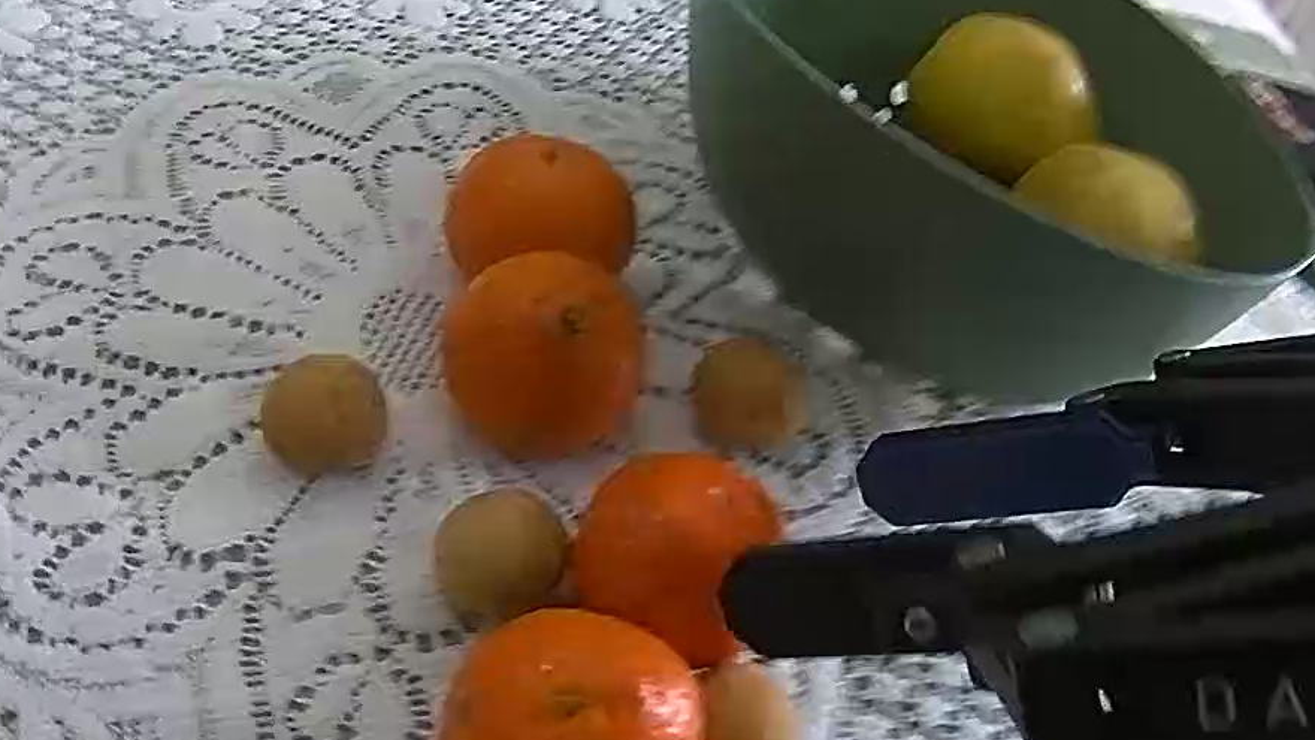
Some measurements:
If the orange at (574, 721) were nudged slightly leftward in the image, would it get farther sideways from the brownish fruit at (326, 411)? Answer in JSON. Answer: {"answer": "no"}
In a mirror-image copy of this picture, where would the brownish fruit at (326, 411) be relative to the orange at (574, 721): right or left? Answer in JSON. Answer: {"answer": "right"}
